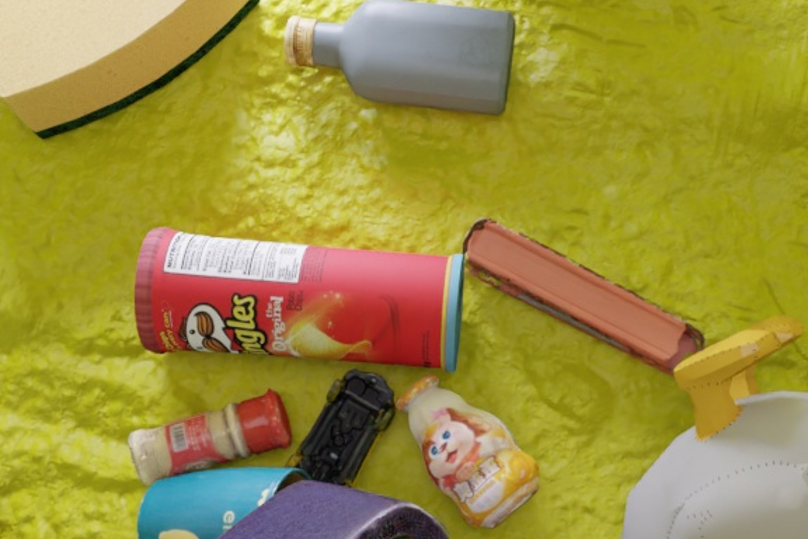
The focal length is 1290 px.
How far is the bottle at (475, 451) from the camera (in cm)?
87.5
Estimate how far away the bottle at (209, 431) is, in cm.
89.5
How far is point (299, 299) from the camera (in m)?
0.840
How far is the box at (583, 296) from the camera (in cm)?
89.6
